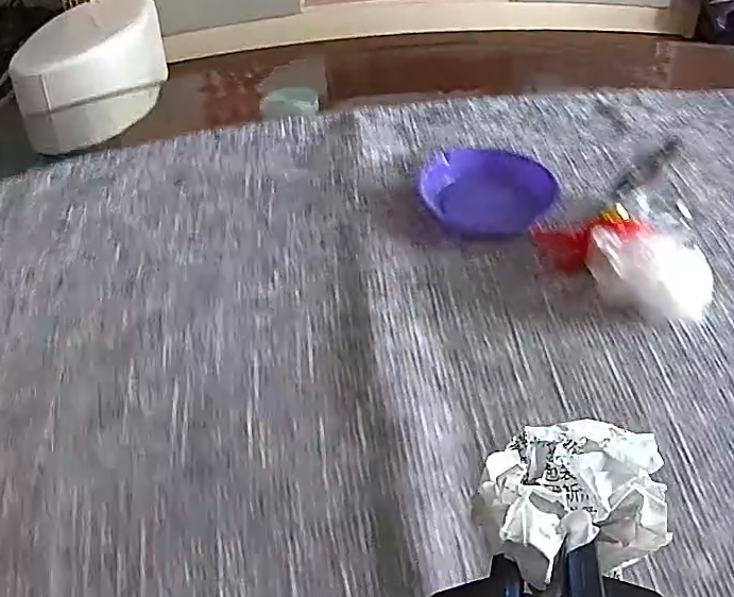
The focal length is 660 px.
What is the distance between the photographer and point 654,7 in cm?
142.8

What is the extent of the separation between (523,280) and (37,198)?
0.340 metres

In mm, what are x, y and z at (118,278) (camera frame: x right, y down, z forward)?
(-141, -14, 350)

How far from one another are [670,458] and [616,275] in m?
0.085

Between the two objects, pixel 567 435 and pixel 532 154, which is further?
pixel 532 154

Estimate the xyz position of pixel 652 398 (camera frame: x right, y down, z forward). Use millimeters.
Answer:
(121, 42, 257)

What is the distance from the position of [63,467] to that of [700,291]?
29.9cm

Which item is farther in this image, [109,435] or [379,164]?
[379,164]

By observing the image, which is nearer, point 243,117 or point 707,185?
point 707,185

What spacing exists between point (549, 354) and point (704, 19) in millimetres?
1523

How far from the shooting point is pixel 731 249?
1.054 ft

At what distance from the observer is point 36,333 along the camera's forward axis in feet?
1.080

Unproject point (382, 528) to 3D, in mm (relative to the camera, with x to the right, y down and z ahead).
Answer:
(4, 84, 231)

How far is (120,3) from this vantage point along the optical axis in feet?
4.070

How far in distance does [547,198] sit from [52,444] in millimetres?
283

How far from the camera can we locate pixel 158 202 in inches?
15.59

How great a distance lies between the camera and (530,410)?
0.856 feet

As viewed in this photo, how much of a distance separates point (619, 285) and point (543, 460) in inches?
7.35

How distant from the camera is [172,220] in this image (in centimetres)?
38.0

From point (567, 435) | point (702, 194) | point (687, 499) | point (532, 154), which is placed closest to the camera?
point (567, 435)

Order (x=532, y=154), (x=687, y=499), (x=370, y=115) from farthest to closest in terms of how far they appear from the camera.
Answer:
(x=370, y=115) → (x=532, y=154) → (x=687, y=499)

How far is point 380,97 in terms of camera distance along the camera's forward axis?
0.480 meters

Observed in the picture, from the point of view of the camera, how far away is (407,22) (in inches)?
58.58
